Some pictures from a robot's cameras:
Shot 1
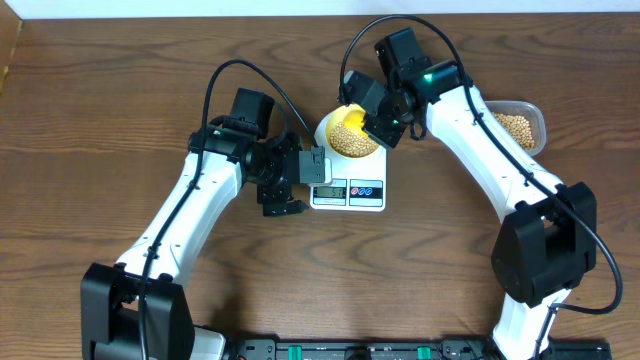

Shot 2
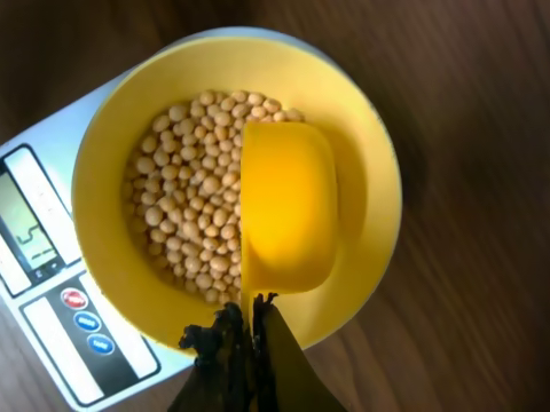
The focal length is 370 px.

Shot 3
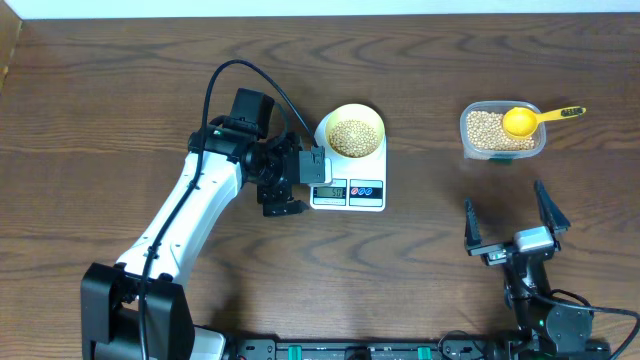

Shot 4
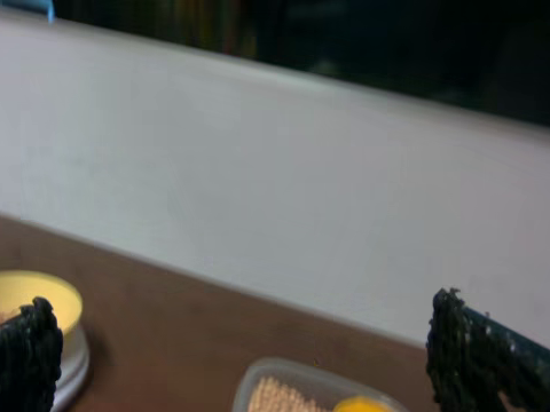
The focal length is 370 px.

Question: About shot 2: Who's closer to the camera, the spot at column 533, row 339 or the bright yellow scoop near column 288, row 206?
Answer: the bright yellow scoop near column 288, row 206

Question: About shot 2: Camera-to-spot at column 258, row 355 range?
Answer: roughly 0.073 meters

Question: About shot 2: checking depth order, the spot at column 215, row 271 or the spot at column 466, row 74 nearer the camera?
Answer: the spot at column 215, row 271

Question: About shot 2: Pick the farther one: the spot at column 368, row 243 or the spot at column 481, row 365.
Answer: the spot at column 481, row 365

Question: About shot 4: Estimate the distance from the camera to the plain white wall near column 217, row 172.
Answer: roughly 0.602 meters

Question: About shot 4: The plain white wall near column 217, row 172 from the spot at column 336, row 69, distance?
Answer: roughly 0.241 meters

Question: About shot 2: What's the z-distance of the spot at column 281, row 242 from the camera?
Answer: roughly 0.121 meters

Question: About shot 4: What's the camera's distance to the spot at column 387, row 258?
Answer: roughly 0.603 meters

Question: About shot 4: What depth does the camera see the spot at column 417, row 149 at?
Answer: roughly 0.563 meters

